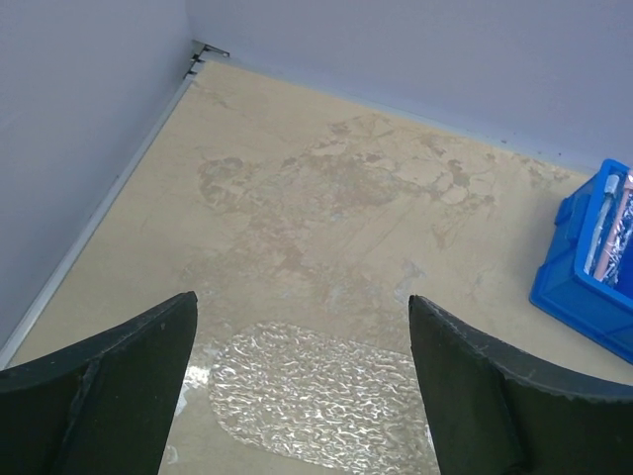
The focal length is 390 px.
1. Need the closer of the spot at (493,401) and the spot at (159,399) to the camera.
the spot at (493,401)
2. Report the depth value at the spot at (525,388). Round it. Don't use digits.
seven centimetres
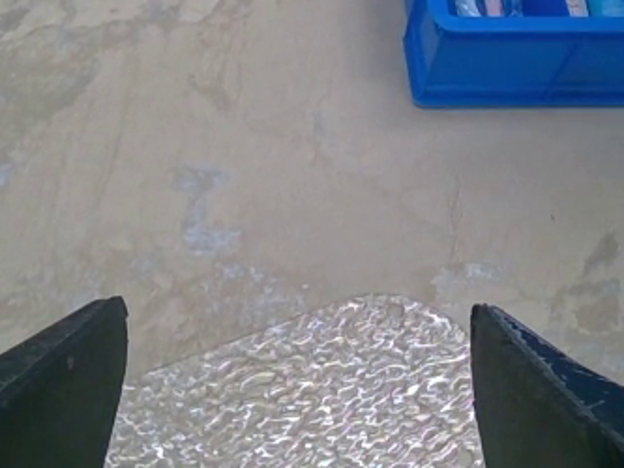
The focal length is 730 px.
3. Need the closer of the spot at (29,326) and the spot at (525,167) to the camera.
the spot at (29,326)
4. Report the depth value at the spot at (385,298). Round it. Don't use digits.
forty-one centimetres
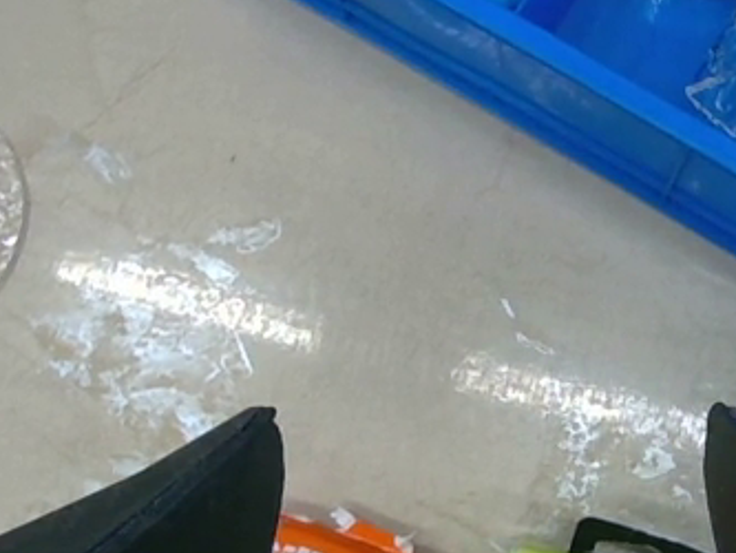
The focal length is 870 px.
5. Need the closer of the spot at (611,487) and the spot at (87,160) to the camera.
the spot at (611,487)
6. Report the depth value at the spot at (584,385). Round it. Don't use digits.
thirty-five centimetres
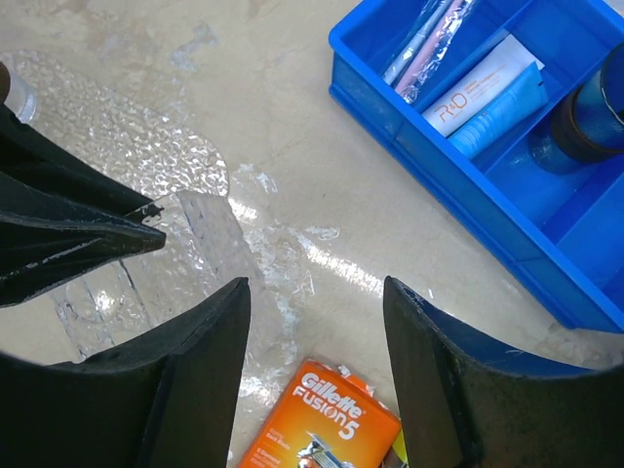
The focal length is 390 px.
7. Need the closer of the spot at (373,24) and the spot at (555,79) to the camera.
the spot at (373,24)
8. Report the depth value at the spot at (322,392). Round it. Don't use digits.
thirty-three centimetres
